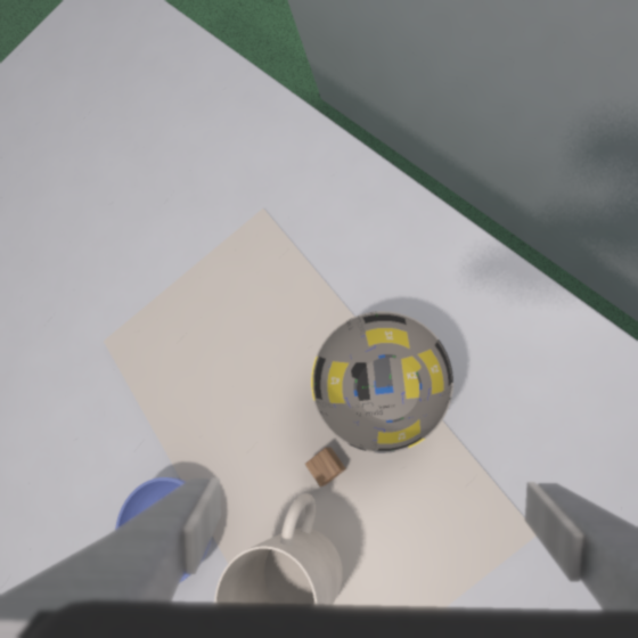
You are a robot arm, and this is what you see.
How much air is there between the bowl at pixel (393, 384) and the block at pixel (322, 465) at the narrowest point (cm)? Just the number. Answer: 2.9
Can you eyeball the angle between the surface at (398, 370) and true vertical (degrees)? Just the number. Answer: 90
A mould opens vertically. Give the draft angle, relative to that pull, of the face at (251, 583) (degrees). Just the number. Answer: 2
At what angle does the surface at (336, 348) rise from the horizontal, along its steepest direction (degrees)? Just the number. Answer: 72
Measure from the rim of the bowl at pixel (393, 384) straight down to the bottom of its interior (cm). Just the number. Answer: 6.7
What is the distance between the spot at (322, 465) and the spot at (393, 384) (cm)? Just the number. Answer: 10.9
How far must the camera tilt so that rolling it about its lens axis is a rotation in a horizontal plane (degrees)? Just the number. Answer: 21
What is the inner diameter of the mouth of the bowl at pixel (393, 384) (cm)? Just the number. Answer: 12.6
